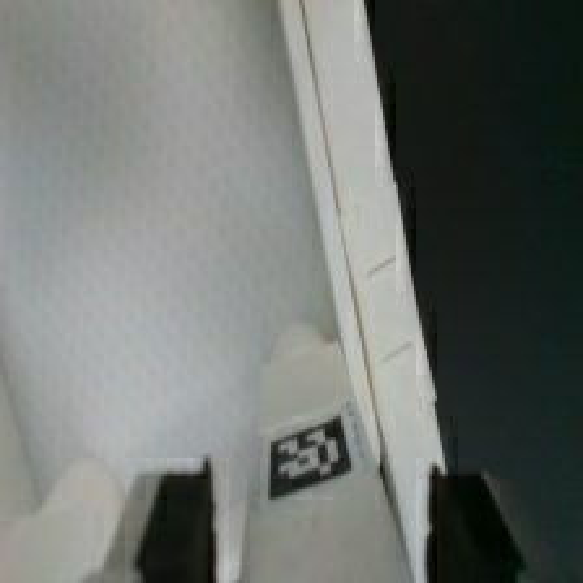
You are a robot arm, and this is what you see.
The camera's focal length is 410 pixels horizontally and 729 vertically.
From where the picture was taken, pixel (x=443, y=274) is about 7.2 in away.
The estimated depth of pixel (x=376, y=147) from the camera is 5.8 in.
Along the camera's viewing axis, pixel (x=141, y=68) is 6.6 in out.
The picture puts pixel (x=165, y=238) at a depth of 6.9 in.
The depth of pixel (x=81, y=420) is 7.1 in.
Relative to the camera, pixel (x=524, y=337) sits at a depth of 7.4 in.
